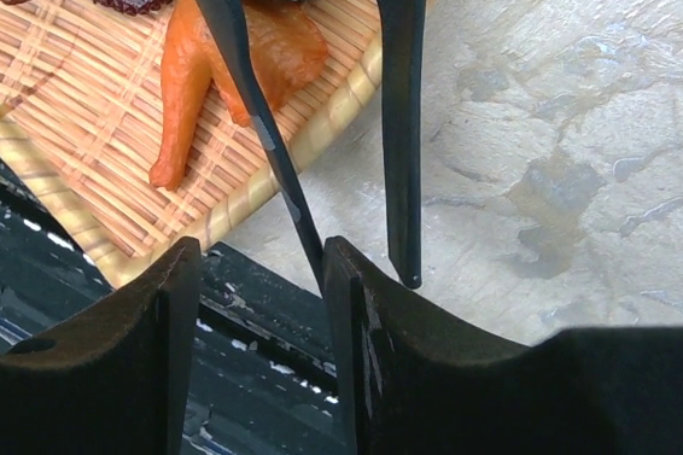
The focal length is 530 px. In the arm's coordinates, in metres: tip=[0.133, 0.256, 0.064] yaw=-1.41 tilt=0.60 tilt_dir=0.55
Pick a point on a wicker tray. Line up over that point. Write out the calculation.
Wicker tray: at (40, 65)
Going straight down, the gripper lands at: (301, 202)
Gap right in the picture ≈ -0.089 m
Gap up in the picture ≈ 0.052 m
Picture right, in the arm's axes = (cos(yaw), sin(yaw)) = (cos(-1.41), sin(-1.41)) = (0.160, -0.987)
Picture up, in the arm's axes = (-sin(yaw), cos(yaw)) = (0.987, 0.160)
Move = gap right · picture right + gap up · picture up = -0.089 · (0.160, -0.987) + 0.052 · (0.987, 0.160) = (0.037, 0.096) m
New position = tip + move = (0.133, 0.256) + (0.037, 0.096) = (0.170, 0.352) m
Distance to move = √(0.037² + 0.096²) = 0.103 m
Lined up before moving (within 0.02 m)? 0.103 ≥ 0.02, so no
